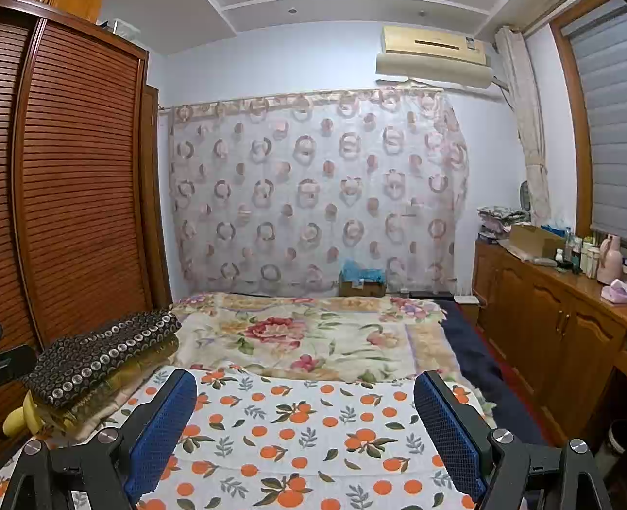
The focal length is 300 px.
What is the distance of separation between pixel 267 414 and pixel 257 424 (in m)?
0.024

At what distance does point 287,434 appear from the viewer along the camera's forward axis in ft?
1.069

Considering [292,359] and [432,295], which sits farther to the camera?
[432,295]

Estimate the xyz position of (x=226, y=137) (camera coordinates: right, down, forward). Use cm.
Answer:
(-63.1, -88.0, 203.8)

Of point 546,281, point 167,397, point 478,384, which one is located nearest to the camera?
point 167,397

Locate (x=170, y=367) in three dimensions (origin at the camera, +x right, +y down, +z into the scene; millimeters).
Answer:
(-259, 196, 468)

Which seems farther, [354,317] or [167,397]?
[354,317]

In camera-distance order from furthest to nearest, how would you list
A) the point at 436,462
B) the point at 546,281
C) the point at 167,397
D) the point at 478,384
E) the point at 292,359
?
1. the point at 546,281
2. the point at 292,359
3. the point at 478,384
4. the point at 436,462
5. the point at 167,397

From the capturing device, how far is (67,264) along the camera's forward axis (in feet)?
2.627

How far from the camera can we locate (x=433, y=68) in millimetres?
1666

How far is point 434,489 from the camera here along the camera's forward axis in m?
0.225

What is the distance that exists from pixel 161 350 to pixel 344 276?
5.547 feet

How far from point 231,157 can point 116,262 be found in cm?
124.7

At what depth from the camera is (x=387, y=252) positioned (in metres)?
2.096

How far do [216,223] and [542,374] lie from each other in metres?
2.304

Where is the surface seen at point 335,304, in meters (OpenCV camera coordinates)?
(0.109, 0.237, 1.442)

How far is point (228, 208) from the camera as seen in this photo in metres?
2.137

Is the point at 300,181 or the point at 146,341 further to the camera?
the point at 300,181

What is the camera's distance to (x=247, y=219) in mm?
2142

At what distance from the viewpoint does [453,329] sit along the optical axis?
3.731 feet

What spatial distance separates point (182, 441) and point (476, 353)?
993 millimetres

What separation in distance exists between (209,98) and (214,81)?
6.00 inches

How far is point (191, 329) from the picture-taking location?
3.790 ft
